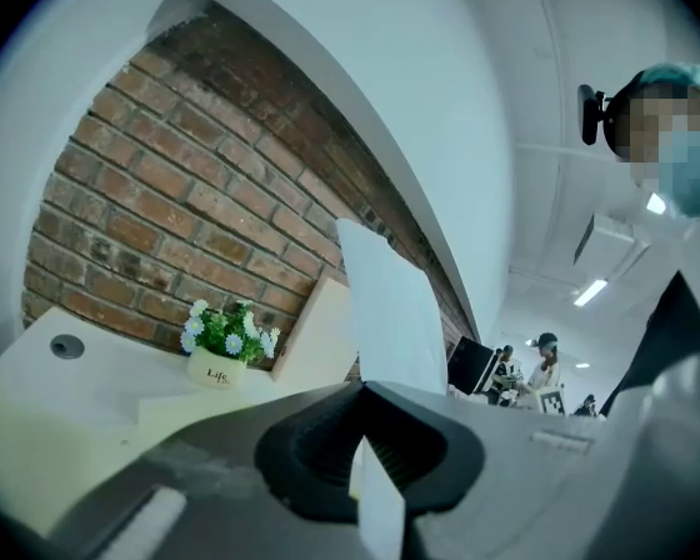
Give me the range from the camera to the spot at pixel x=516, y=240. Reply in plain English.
From where the picture was taken, the spot at pixel x=516, y=240 is about 82 inches away.
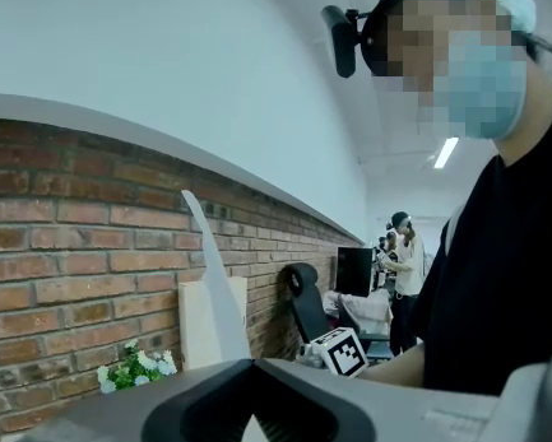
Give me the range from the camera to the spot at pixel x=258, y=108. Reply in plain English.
From where the picture was taken, the spot at pixel x=258, y=108 is about 26 inches away.
